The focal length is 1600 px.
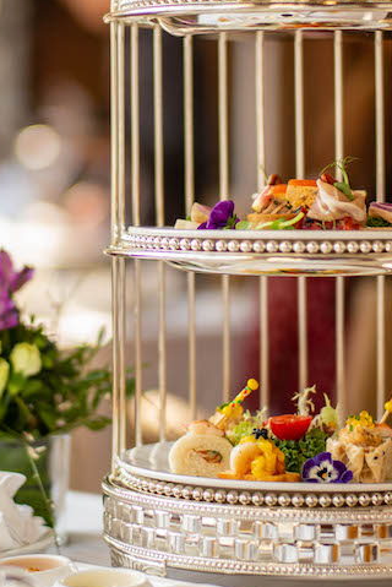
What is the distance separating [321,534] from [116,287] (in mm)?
369

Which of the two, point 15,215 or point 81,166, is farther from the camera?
point 81,166

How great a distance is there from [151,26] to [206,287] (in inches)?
112

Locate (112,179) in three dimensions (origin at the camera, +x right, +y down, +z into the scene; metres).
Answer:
(-0.09, -0.12, 1.73)

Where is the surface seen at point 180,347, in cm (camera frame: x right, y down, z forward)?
(-3, 11, 343)

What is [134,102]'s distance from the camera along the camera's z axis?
187cm

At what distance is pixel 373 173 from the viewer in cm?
336

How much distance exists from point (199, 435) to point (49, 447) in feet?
0.73

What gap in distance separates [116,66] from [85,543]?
0.52 metres

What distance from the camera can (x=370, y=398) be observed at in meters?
3.04

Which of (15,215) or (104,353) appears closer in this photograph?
(104,353)

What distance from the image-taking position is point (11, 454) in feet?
5.68

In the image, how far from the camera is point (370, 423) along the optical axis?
159 cm

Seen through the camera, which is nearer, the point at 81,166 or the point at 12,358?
the point at 12,358

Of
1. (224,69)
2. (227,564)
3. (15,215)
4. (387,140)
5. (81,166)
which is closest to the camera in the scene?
(227,564)

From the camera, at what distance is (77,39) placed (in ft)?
87.9

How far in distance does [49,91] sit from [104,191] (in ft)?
60.3

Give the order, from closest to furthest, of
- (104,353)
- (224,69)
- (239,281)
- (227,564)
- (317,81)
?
(227,564) < (224,69) < (104,353) < (239,281) < (317,81)

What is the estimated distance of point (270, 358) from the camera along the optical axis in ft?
10.4

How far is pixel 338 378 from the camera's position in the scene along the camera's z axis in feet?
5.81

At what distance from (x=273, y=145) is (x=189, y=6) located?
942 centimetres

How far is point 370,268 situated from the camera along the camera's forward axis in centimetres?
163

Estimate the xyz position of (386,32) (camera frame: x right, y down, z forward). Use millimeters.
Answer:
(221, -302, 1842)
